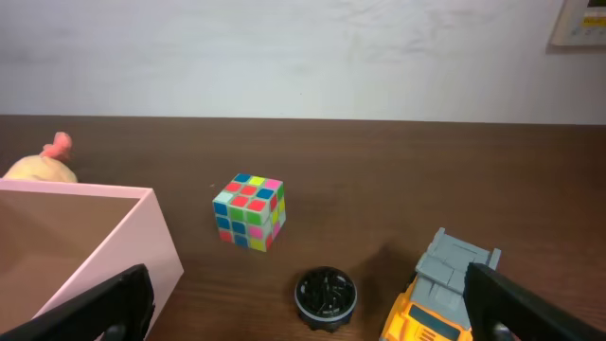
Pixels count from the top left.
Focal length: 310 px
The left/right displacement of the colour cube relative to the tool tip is 5.1 cm to the left.
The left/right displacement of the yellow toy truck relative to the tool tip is 8.8 cm to the right.
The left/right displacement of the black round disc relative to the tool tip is 2.0 cm to the right.
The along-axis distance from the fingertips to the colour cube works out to 18.5 cm.
